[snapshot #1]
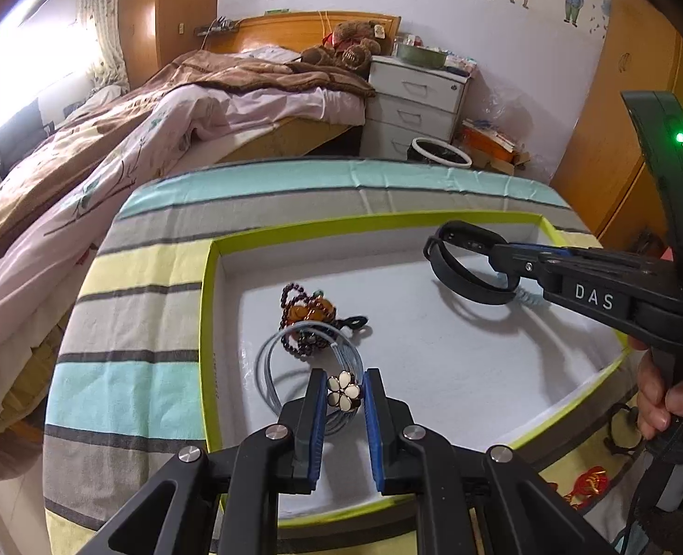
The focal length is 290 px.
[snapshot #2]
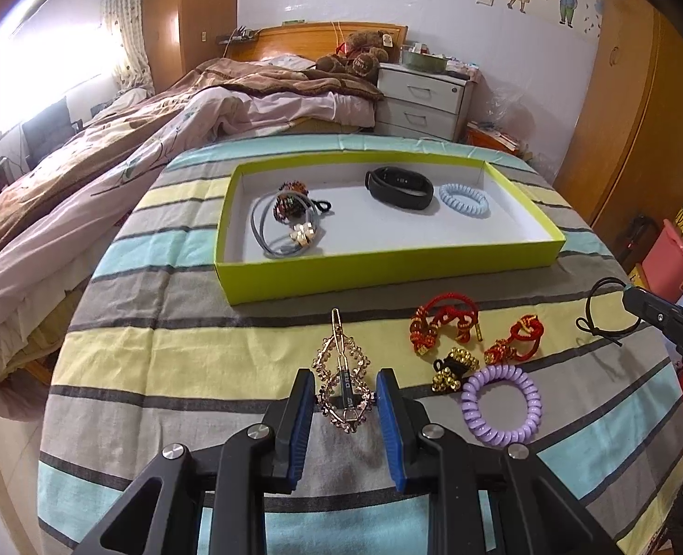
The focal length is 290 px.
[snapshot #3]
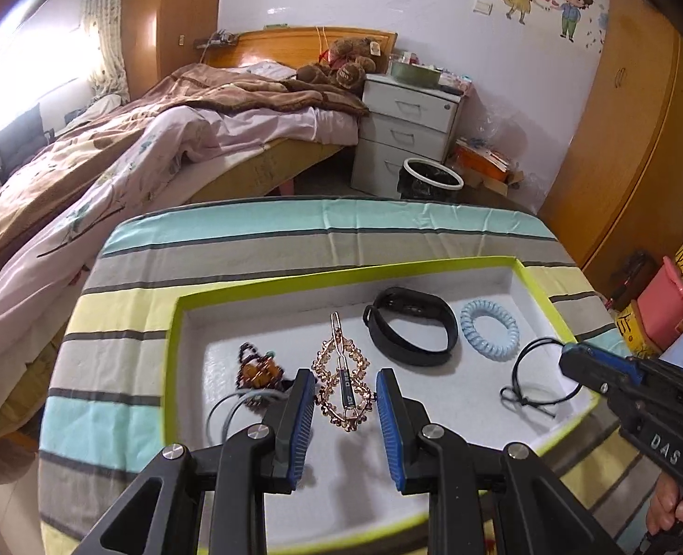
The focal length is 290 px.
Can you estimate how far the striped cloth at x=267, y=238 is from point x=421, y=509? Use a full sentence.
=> As the crow flies, point x=421, y=509 to the striped cloth at x=267, y=238 is 24.0 cm.
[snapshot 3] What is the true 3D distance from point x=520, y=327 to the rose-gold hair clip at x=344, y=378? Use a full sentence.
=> Point x=520, y=327 and the rose-gold hair clip at x=344, y=378 sit about 17.3 cm from each other.
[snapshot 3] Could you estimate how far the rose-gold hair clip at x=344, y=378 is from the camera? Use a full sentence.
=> From where the picture was taken, the rose-gold hair clip at x=344, y=378 is about 13.1 cm away.
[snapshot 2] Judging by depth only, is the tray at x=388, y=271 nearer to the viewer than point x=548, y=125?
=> Yes
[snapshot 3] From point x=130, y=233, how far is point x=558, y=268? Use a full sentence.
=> The vector from point x=130, y=233 to point x=558, y=268 has a length of 50.0 cm.
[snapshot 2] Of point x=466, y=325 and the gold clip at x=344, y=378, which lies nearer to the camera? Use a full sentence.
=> Measured from the camera, the closer of point x=466, y=325 and the gold clip at x=344, y=378 is the gold clip at x=344, y=378.
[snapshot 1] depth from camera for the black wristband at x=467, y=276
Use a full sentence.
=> Relative to the camera, the black wristband at x=467, y=276 sits at a depth of 15.4 cm.
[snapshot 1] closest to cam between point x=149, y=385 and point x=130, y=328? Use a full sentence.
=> Of the two, point x=149, y=385 and point x=130, y=328, the one nearest the camera is point x=149, y=385.
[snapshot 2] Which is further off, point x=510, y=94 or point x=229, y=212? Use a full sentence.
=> Comparing how far point x=510, y=94 and point x=229, y=212 are from the camera, the farther is point x=510, y=94.
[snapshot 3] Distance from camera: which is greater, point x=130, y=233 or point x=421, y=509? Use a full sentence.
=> In terms of distance to the camera, between point x=130, y=233 and point x=421, y=509 the larger belongs to point x=130, y=233.
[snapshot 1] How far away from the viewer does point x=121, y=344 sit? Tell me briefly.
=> The camera is separated from point x=121, y=344 by 13.4 cm.
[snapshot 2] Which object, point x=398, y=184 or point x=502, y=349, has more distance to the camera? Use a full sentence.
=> Between point x=398, y=184 and point x=502, y=349, the object deeper in the scene is point x=398, y=184.
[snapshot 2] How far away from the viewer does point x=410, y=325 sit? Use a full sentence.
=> Seen from the camera, point x=410, y=325 lies at a depth of 16.9 cm.
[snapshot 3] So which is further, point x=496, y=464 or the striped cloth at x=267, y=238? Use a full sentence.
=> Given point x=496, y=464 and the striped cloth at x=267, y=238, the farther one from the lens is the striped cloth at x=267, y=238.
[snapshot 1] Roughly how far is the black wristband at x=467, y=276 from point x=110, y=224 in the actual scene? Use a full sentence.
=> The 3D distance between the black wristband at x=467, y=276 and point x=110, y=224 comes to 55.2 cm.
